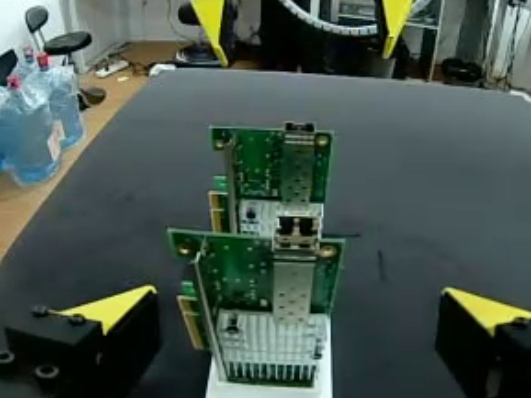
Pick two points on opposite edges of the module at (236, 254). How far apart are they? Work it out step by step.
True size ≈ 6.3 cm
Opposite edges: (179, 254), (342, 254)
Apparent size = 342 − 179 = 163 px
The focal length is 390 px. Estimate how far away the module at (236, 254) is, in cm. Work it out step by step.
Depth = focal length × true size ÷ apparent size = 390 × 6.3 ÷ 163 = 15.1 cm
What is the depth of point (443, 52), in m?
2.70
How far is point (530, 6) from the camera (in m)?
1.87
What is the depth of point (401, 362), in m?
0.24
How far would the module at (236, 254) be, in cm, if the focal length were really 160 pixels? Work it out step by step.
Depth = focal length × true size ÷ apparent size = 160 × 6.3 ÷ 163 = 6.2 cm
